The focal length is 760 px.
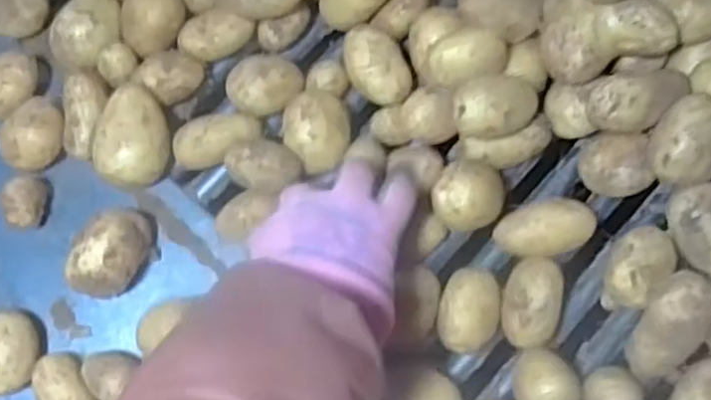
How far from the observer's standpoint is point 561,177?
53.1cm

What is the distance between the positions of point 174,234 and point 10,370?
0.137 m

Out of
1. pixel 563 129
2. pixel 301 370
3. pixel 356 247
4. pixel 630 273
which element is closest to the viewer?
pixel 301 370

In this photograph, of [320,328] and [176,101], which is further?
[176,101]

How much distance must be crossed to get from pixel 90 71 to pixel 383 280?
29.0cm

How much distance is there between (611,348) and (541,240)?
3.41 inches

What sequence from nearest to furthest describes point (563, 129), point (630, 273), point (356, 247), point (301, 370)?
point (301, 370)
point (356, 247)
point (630, 273)
point (563, 129)

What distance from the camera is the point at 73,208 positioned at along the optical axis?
0.559 metres

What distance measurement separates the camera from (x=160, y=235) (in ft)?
1.757

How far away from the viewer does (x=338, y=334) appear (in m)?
0.343

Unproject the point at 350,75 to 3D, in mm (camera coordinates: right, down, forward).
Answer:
(-3, -89, 547)

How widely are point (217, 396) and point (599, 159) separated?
0.311 m

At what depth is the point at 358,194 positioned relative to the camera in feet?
1.469

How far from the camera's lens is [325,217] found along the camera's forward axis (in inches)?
16.70

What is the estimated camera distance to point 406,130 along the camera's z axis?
0.519 m

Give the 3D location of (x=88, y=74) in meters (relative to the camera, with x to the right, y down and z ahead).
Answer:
(-0.193, -0.090, 0.550)

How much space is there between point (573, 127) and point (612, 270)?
10.0 centimetres

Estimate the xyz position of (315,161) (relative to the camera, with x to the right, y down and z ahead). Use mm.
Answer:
(-27, -26, 520)

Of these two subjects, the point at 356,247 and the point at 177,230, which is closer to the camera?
the point at 356,247

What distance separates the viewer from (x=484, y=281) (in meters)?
0.485

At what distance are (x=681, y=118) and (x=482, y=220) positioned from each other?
135 mm

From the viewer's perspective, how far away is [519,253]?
1.601ft

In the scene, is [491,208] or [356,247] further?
[491,208]
